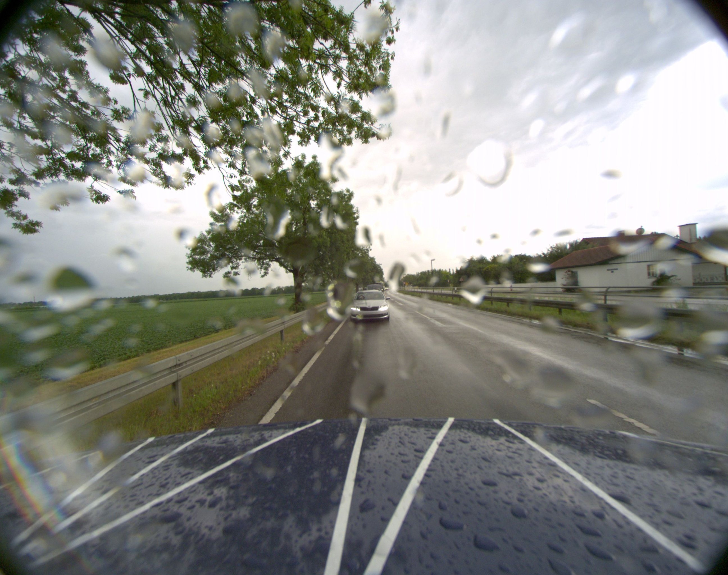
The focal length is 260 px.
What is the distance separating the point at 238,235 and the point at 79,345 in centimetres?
1093

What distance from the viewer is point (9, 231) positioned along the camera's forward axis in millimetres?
6394

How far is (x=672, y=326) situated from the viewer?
622cm

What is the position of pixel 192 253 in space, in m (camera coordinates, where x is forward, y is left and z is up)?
(17.57, 11.90, 2.53)

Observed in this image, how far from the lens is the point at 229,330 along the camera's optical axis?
60.3 ft

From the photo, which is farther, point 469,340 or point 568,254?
point 568,254

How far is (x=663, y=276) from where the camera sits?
22.9 m

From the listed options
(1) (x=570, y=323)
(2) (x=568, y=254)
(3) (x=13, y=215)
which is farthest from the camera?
(2) (x=568, y=254)

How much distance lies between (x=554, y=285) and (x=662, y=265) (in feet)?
28.0

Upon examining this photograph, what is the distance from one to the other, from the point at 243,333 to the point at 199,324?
9318mm

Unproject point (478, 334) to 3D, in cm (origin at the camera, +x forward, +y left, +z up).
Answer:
(837, -369, -145)

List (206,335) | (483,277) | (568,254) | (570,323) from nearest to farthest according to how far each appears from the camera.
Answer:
(570,323), (206,335), (568,254), (483,277)

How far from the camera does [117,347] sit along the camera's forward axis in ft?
42.8

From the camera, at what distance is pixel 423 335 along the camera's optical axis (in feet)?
27.9

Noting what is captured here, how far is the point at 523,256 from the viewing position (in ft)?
189

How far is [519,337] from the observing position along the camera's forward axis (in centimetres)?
777

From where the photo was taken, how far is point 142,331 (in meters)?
20.4

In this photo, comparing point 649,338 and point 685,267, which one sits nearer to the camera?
point 649,338

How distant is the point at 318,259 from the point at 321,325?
13537 mm

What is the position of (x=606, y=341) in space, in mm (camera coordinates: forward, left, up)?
(7244, -6829, -1444)

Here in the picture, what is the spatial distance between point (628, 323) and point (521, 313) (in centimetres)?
400

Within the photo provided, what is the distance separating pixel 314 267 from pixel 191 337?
33.3 feet

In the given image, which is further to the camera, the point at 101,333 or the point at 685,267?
the point at 685,267
